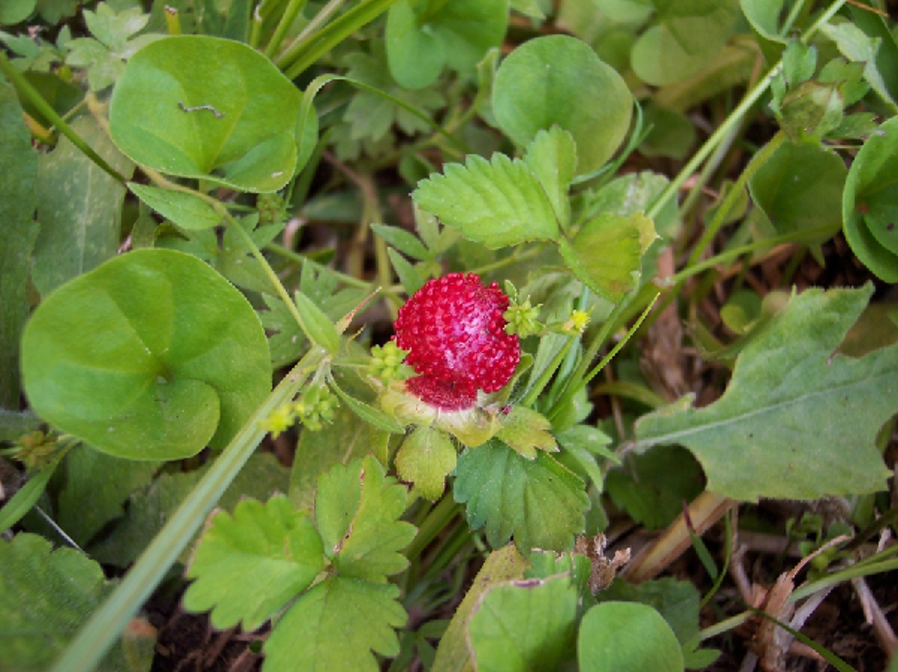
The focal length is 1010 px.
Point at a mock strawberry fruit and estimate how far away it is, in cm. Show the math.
Location: (457, 340)
Edges: (454, 273), (460, 409)
Span in pixels = √((460 - 454)² + (409 - 273)²) = 136 px
Real span ≈ 1.3 cm
Distance = focal length · real span / span in pixels = 1010 · 1.3 / 136 = 9.7 cm
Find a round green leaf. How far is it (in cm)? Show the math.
Location: (145, 358)
Edges: (23, 355), (268, 361)
Span in pixels = √((268 - 23)² + (361 - 355)²) = 245 px
Real span ≈ 2.3 cm
Distance = focal length · real span / span in pixels = 1010 · 2.3 / 245 = 9.5 cm
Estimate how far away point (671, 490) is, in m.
0.121
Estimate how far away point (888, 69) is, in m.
0.118
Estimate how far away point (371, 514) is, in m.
0.095
